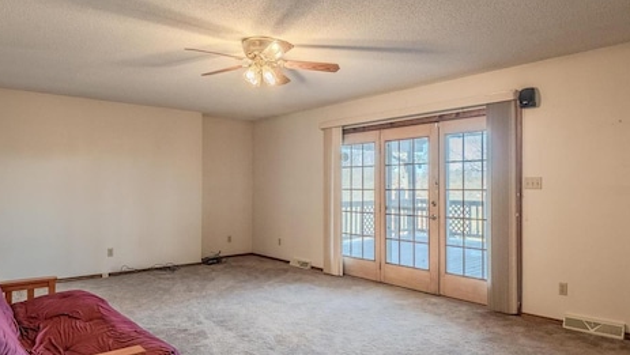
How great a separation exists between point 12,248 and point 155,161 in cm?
199

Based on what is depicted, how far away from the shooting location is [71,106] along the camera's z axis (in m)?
5.50

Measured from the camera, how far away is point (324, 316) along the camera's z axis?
3864 mm

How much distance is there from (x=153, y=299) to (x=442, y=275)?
10.3ft

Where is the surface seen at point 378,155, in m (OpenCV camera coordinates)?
(0.82, -0.27, 5.28)

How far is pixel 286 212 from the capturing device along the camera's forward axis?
6652 millimetres

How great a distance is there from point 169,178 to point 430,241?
3.90 metres

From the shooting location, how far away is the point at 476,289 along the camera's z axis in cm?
422

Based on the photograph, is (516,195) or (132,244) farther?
(132,244)

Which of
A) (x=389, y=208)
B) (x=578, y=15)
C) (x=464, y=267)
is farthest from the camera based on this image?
(x=389, y=208)

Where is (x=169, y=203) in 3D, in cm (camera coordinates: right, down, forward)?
(-216, 39, 632)

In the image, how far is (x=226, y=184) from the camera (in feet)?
23.5

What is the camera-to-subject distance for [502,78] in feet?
13.1

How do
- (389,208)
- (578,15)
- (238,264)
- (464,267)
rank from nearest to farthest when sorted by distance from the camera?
1. (578,15)
2. (464,267)
3. (389,208)
4. (238,264)

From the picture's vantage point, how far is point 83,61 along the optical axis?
3915mm

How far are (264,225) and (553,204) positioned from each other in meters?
4.60

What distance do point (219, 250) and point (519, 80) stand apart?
517 cm

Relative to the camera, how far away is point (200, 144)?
6.62 metres

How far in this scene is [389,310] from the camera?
4.00 metres

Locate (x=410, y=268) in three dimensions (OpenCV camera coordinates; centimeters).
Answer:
(113, 108, 489)

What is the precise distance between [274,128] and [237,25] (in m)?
4.00

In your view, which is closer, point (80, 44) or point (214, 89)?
point (80, 44)

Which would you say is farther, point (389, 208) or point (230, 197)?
point (230, 197)
